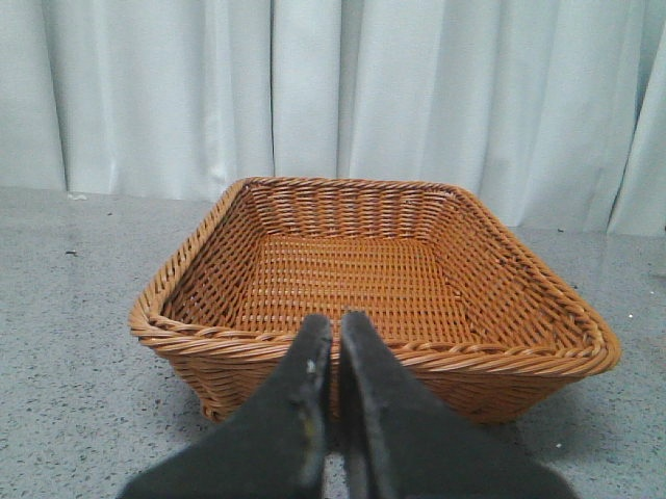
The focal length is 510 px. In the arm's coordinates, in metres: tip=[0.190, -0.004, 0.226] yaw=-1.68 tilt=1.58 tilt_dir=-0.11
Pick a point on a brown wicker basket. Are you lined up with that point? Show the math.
Brown wicker basket: at (470, 311)
Going straight down, the gripper lands: below the picture
Error right in the picture ≈ 0.117 m
Error up in the picture ≈ 0.237 m
Picture right, in the arm's axes = (cos(yaw), sin(yaw)) = (cos(-1.68), sin(-1.68)) = (-0.109, -0.994)
Picture up, in the arm's axes = (-sin(yaw), cos(yaw)) = (0.994, -0.109)
Move = error right × picture right + error up × picture up = 0.117 × (-0.109, -0.994) + 0.237 × (0.994, -0.109) = (0.223, -0.142) m
New position = tip + move = (0.190, -0.004) + (0.223, -0.142) = (0.413, -0.146) m
Length of the move = √(0.223² + (-0.142)²) = 0.264 m
Lined up (within 0.02 m)? 0.264 ≥ 0.02, so no
